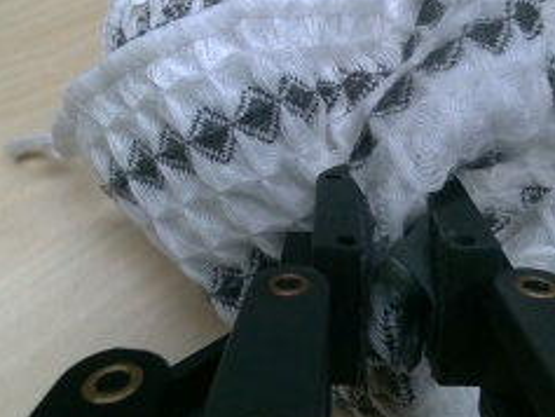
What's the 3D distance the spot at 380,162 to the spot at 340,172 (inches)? Best guess: 0.4 inches.
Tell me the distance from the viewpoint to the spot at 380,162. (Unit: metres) I'd estimate 0.092 metres.
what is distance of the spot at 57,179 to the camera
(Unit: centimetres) It's roughly 17.8 centimetres from the lens.
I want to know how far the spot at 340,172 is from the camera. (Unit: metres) 0.099 metres.
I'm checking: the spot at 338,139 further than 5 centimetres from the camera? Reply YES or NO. YES
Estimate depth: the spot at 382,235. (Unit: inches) The depth is 3.6 inches.
